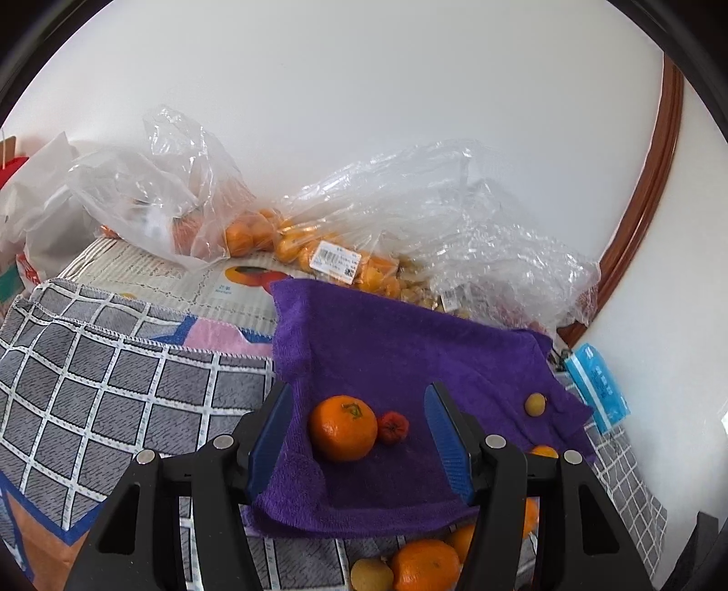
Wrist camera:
the towel-borne orange near (344, 427) vs the point at (236, 149) nearer camera = The towel-borne orange near (344, 427)
camera-to-point at (456, 389) distance = 26 cm
closest between the point at (211, 183) and the point at (227, 144) = The point at (211, 183)
the point at (553, 246) camera depth = 28 cm
range to the point at (511, 247) = 32 cm
the point at (396, 137) depth value = 33 cm
line length the towel-borne orange near (344, 427) to the point at (511, 247) = 31 cm
